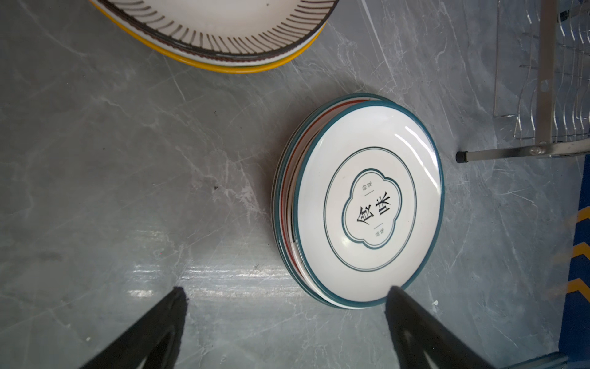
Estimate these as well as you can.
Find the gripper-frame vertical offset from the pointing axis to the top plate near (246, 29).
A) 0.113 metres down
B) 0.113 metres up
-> B) 0.113 metres up
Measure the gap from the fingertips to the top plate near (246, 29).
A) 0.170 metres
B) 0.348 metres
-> A) 0.170 metres
